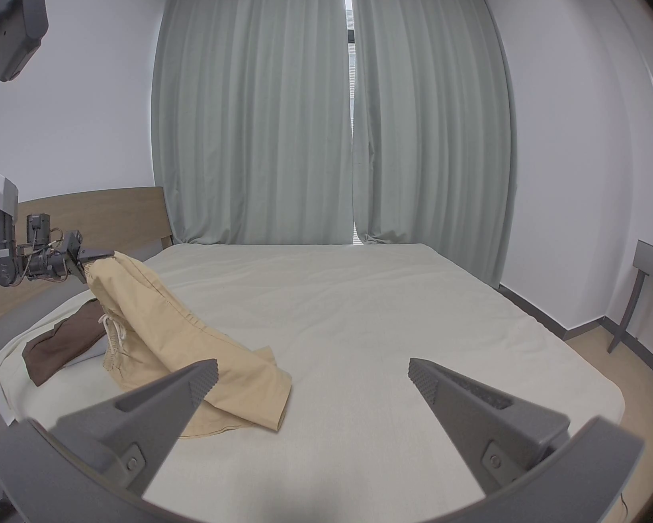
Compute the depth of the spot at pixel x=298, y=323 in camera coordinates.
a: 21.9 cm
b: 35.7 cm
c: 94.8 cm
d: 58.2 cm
d
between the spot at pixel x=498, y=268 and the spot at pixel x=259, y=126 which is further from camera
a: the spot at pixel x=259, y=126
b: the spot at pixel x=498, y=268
b
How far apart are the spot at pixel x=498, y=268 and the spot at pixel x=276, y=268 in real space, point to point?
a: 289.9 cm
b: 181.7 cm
b
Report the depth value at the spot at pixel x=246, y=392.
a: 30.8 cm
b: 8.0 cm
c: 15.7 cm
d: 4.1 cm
a
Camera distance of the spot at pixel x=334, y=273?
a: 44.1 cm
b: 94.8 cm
b
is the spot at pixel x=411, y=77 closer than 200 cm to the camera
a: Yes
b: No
a
